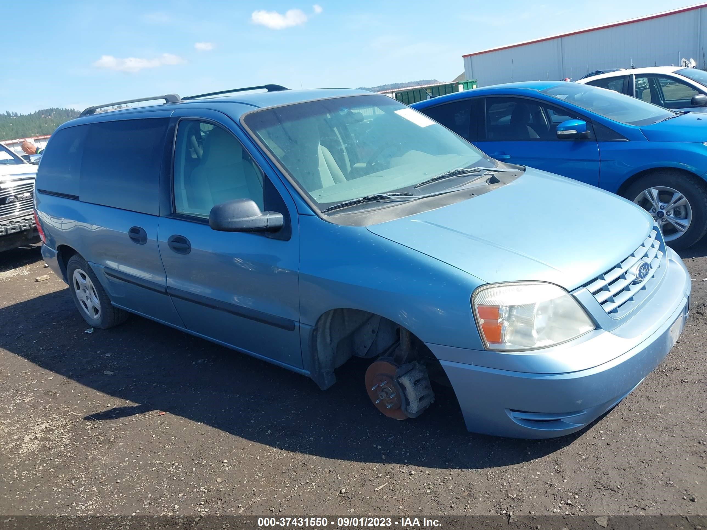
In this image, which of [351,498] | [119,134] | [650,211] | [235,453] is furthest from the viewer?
[650,211]

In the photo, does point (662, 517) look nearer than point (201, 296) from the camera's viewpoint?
Yes

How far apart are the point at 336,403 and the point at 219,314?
0.94 meters

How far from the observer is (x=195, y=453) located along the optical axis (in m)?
3.18

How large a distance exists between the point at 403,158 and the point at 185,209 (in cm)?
145

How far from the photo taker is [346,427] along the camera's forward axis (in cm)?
321

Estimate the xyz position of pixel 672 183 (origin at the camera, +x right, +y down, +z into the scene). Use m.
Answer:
(2.85, -0.73, 5.10)

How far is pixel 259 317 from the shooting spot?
3.37m

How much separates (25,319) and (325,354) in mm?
4148

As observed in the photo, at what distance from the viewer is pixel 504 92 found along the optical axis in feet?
19.7

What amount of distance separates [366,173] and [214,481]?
191cm

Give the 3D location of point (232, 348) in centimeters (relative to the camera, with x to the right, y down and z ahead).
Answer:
(-81, 56, 380)

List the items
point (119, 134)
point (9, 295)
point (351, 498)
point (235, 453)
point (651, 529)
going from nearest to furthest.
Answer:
point (651, 529) → point (351, 498) → point (235, 453) → point (119, 134) → point (9, 295)

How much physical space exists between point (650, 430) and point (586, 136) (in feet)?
11.2

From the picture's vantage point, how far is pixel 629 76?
848cm

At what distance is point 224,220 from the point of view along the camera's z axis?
9.87ft

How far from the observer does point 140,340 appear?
4902 millimetres

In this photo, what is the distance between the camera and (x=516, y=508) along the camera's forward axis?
245 cm

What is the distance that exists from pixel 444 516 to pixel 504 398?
57 centimetres

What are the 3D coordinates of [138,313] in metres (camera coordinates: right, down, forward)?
(-1.72, 0.39, 4.56)

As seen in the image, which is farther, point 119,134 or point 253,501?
point 119,134

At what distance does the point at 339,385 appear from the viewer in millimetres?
3670
